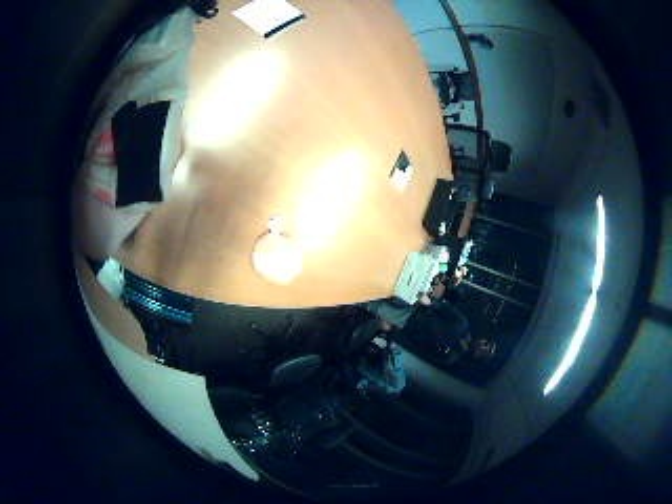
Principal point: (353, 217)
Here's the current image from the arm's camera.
Operator: Say the depth of pixel 337,95. Measure in centimetres. Number only.
Robot: 39.0
Operator: Say the depth of pixel 391,309. Measure in centimetres. Number only.
Robot: 130.7
Operator: Say the depth of pixel 454,87. Measure in centimetres. Number only.
Robot: 174.1
